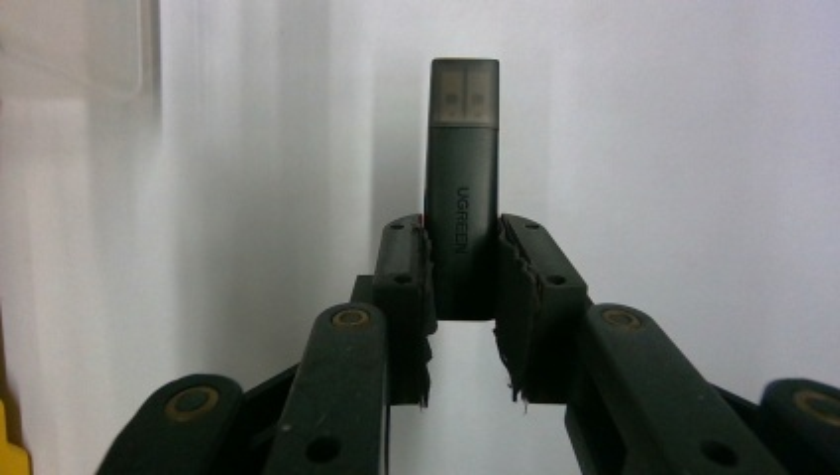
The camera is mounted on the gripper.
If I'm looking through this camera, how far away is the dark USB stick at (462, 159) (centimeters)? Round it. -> 9
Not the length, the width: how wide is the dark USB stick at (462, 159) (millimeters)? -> 14
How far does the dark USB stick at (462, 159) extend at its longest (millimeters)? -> 53
